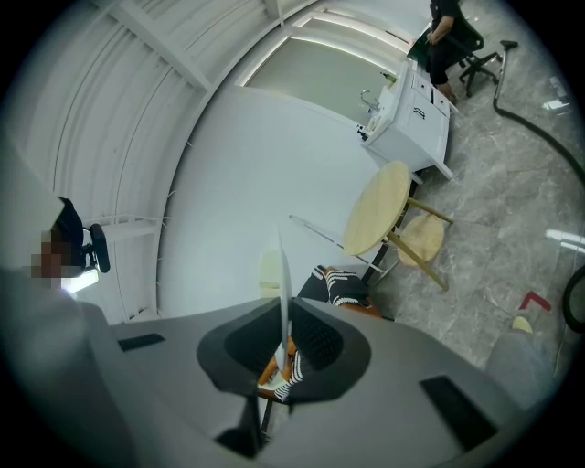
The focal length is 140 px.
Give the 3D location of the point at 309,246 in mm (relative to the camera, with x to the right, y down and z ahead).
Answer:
(156, 148, 1338)

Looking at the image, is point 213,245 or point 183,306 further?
point 183,306

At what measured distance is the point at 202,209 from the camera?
1.392 m

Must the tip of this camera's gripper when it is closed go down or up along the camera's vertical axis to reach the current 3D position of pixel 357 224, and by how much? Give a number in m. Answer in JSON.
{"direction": "up", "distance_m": 0.092}

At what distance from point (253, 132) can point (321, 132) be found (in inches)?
26.42

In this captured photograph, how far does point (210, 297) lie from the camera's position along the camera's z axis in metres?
1.592

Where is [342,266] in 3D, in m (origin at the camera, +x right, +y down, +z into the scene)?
(0.499, 0.359, 1.343)

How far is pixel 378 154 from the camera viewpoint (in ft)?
3.591

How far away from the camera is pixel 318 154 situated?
1180 millimetres

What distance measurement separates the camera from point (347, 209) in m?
1.245

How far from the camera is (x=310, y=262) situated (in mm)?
1365

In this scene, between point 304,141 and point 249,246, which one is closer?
point 304,141

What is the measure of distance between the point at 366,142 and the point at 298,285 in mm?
1561

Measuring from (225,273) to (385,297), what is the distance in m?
1.673

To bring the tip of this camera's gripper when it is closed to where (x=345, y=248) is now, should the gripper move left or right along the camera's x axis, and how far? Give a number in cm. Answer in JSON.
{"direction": "right", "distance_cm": 31.1}

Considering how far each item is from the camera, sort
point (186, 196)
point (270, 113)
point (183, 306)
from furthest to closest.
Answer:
point (183, 306) > point (186, 196) > point (270, 113)

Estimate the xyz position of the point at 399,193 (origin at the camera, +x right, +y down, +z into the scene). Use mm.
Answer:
(398, -142, 433)

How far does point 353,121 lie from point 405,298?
1621 mm

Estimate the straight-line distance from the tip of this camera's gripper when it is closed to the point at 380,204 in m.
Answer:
0.639

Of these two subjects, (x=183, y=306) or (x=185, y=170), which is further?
(x=183, y=306)

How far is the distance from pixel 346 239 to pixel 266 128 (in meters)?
1.282

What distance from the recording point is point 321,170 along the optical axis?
47.49 inches

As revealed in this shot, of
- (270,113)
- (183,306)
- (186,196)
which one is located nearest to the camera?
(270,113)

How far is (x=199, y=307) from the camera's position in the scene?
1.665 metres

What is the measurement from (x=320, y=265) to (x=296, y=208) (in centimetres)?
61.3

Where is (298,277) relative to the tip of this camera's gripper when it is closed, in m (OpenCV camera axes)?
(0.059, 0.430, 1.296)

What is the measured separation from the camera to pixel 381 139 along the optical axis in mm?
898
